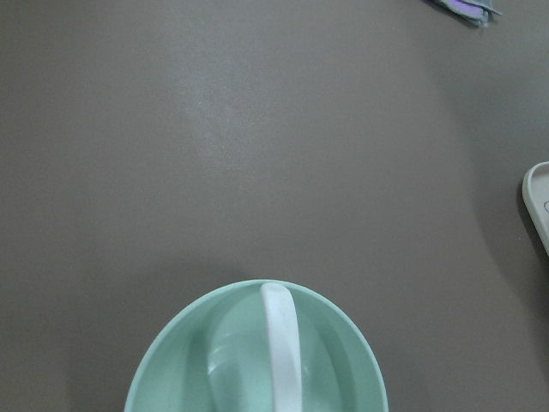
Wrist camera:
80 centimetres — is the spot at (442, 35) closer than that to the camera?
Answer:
Yes.
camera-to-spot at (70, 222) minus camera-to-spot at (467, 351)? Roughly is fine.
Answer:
-6 centimetres.
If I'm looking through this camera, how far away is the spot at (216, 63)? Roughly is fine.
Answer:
32 centimetres.
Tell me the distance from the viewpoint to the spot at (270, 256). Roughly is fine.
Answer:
28 centimetres.
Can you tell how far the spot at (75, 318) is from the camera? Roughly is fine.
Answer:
23 centimetres.
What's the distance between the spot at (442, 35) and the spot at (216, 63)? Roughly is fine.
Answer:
25 centimetres.
